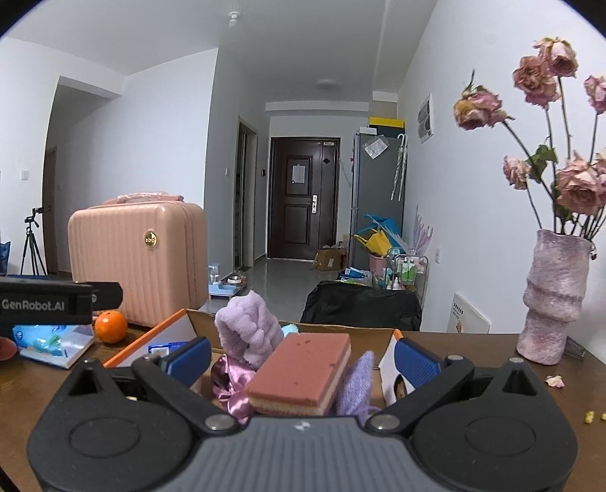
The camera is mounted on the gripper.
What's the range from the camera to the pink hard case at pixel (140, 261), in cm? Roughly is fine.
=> About 43cm.
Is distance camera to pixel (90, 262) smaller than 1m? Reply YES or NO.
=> YES.
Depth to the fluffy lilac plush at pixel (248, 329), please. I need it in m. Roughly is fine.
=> 0.29m or so.
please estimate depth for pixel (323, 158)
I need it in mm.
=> It's about 4355mm away.
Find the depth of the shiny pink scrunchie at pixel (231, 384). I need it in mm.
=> I'd estimate 291mm.
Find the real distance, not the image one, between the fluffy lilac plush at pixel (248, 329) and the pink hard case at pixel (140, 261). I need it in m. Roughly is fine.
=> My estimate is 0.27m.
